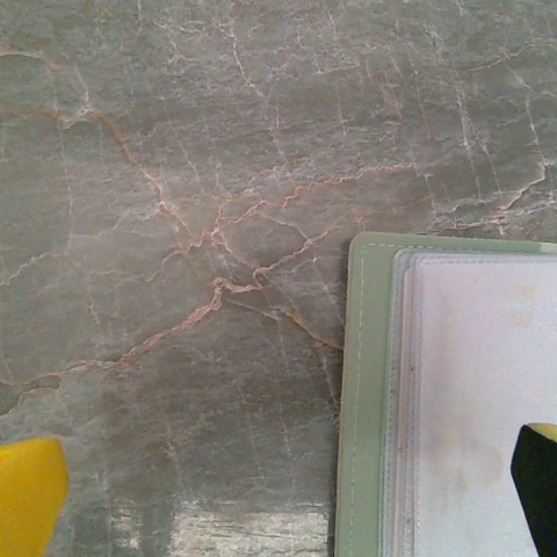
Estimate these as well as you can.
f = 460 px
lateral offset of the open card holder near 363,383 from the gripper fingers?
A: 2.3 cm to the right B: 2.3 cm to the left
A: 2.3 cm to the right
10 cm forward along the gripper axis — would that still leave it short of the open card holder near 363,383?
A: No B: Yes
A: No
